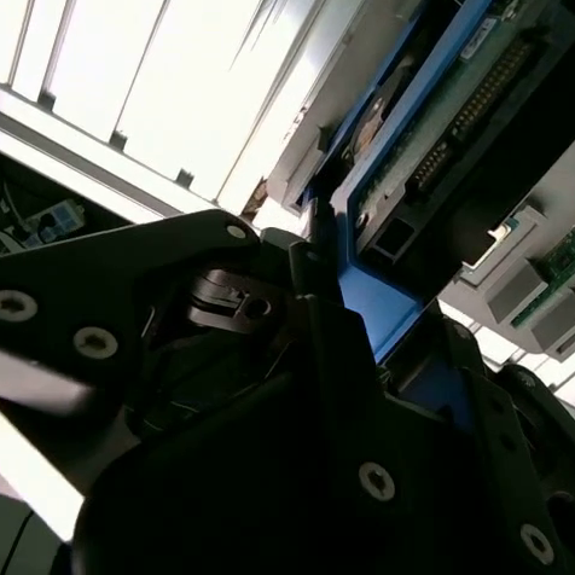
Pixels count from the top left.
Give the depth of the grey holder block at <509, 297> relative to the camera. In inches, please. About 10.7 in.
